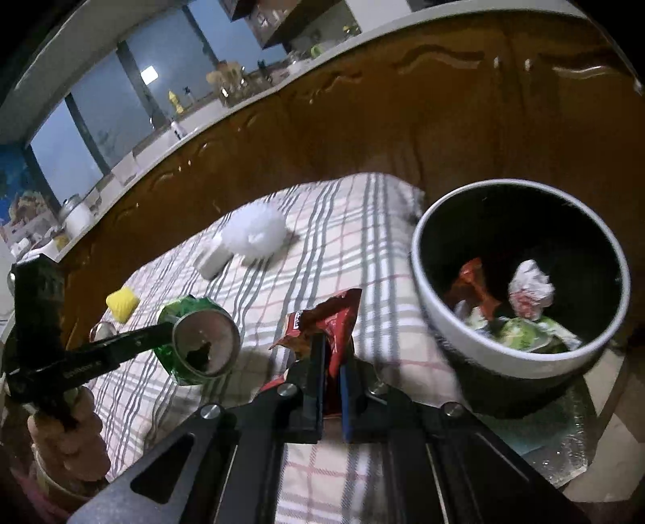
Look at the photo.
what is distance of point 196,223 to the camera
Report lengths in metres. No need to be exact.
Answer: 1.39 metres
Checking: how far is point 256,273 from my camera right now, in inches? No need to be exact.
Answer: 12 inches
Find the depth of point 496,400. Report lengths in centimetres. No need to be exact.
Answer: 14 centimetres
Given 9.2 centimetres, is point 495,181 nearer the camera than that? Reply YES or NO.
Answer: NO
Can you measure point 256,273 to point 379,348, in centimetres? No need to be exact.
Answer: 20 centimetres
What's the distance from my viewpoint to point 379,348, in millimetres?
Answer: 168 millimetres
